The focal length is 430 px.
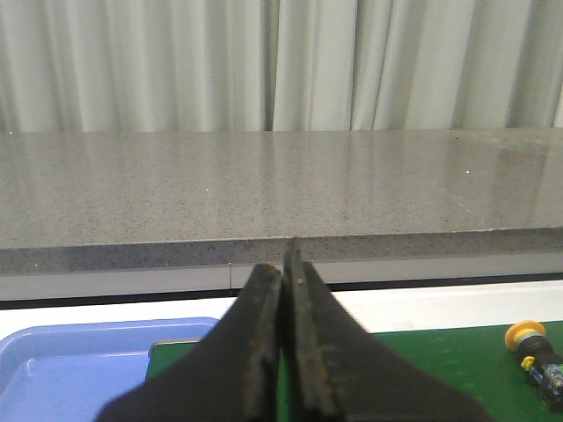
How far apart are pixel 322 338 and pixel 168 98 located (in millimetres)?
1138

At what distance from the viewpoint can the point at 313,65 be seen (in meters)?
1.12

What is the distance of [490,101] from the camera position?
1.22m

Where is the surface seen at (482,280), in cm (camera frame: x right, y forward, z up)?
(30.5, 66.1, -13.5)

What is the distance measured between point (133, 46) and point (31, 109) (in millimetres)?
315

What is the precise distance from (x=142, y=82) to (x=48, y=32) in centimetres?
24.8

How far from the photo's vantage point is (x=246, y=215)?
66.5 centimetres

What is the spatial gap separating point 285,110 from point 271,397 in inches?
44.03

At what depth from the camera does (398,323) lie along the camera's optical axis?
1.879 feet

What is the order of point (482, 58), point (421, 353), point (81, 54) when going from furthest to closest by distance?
1. point (482, 58)
2. point (81, 54)
3. point (421, 353)

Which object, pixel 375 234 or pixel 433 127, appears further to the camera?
pixel 433 127

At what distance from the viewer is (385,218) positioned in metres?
0.65

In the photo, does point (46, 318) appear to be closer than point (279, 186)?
Yes

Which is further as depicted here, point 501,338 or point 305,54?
point 305,54

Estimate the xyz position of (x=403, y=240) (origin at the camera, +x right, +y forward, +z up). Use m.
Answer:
(0.171, 0.611, -0.069)

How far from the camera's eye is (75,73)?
1074 mm

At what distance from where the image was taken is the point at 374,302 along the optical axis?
0.62m

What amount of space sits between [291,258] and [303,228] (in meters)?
0.51

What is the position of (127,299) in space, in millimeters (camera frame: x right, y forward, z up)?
(-221, 623, -155)

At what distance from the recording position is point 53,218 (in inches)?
25.79

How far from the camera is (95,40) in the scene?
1.06 metres

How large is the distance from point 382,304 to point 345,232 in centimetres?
11.4

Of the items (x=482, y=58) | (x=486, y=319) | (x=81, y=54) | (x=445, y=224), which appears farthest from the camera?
(x=482, y=58)
